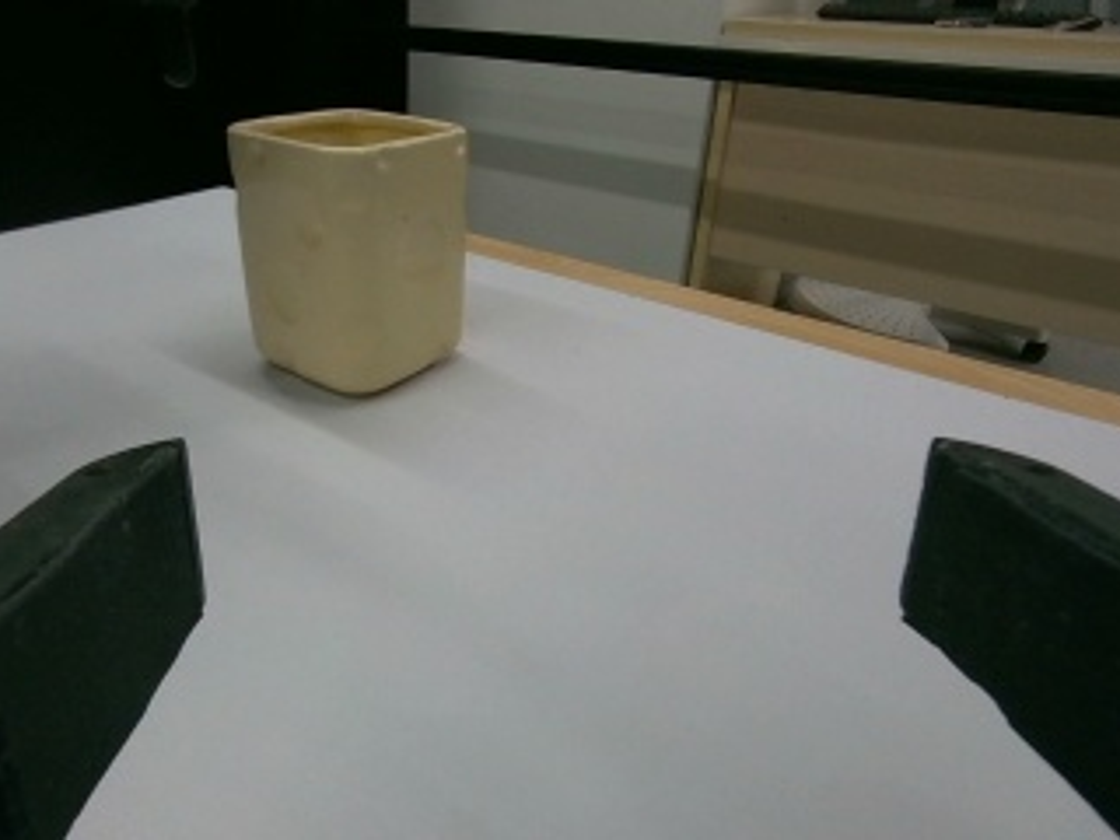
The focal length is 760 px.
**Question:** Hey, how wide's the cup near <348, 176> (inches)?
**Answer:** 3.8 in

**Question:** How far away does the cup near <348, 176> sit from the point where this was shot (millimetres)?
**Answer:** 286 mm

